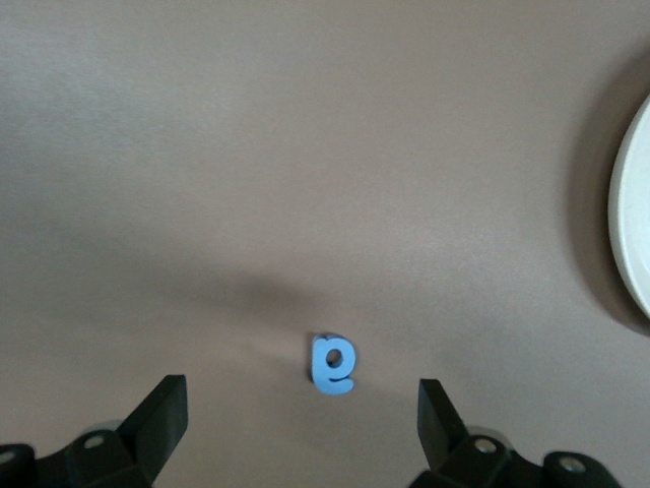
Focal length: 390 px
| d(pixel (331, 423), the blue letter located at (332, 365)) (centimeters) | 4 |
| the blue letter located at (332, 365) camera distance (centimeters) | 23 |
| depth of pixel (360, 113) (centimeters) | 21 |
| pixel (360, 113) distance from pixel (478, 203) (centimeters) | 9 |
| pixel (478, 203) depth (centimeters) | 23 |
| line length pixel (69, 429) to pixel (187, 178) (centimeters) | 15 |
